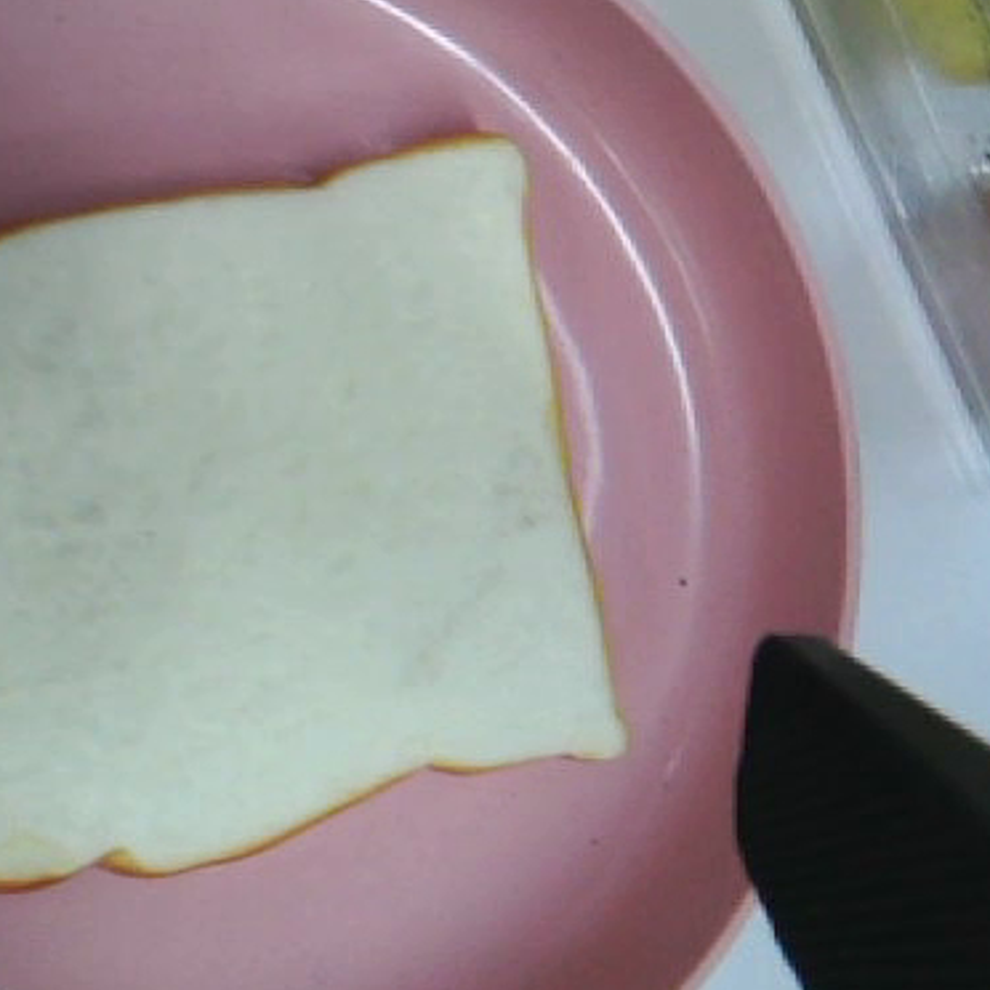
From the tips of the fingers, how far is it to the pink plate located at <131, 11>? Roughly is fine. 136 mm
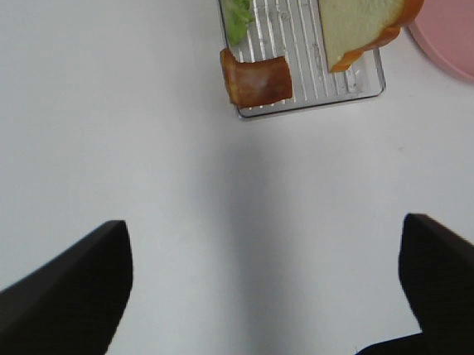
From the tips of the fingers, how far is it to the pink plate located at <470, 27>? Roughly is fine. 397 mm
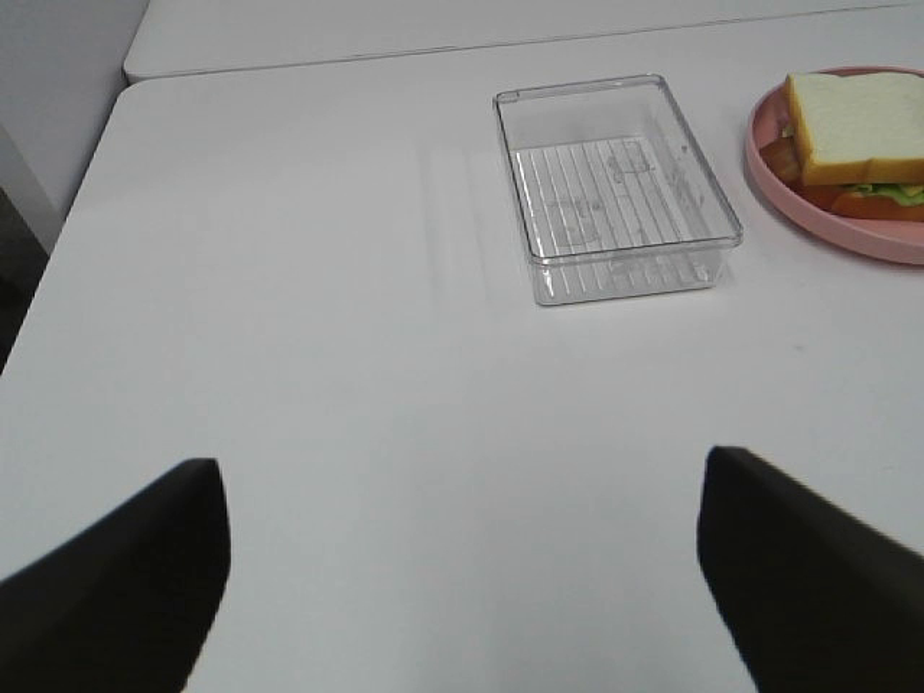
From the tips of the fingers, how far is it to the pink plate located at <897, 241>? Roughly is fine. 448 mm
